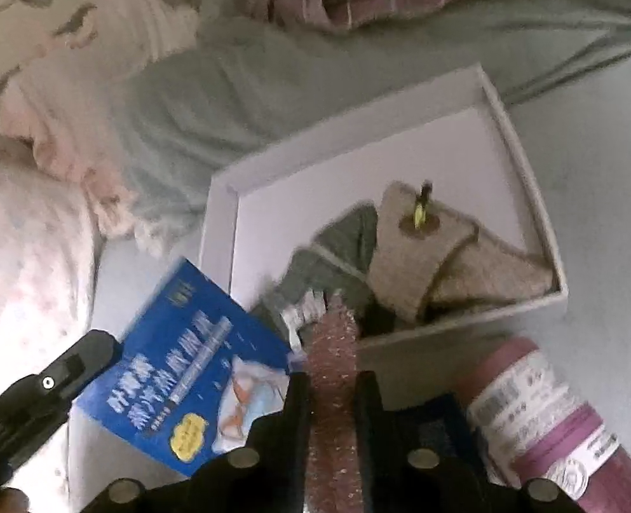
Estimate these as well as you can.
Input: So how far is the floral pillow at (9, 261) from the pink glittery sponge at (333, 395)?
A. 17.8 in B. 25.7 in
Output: B. 25.7 in
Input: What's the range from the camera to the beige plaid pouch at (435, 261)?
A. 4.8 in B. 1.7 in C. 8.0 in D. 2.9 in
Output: C. 8.0 in
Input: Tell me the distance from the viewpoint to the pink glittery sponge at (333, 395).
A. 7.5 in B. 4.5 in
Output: B. 4.5 in
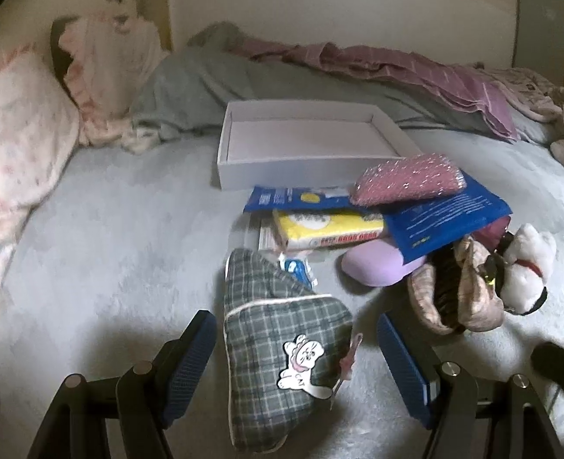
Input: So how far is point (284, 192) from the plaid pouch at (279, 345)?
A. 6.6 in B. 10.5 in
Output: A. 6.6 in
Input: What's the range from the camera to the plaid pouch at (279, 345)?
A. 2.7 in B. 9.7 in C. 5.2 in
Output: C. 5.2 in
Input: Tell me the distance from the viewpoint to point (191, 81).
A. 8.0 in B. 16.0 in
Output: B. 16.0 in
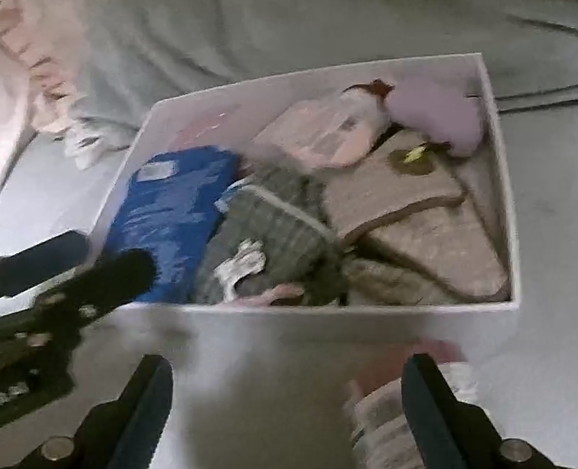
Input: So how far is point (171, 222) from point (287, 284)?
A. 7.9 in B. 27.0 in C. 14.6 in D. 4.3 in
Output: D. 4.3 in
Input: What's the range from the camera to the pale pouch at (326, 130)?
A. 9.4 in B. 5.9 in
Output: A. 9.4 in
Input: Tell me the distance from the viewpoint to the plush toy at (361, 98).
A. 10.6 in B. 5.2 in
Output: A. 10.6 in
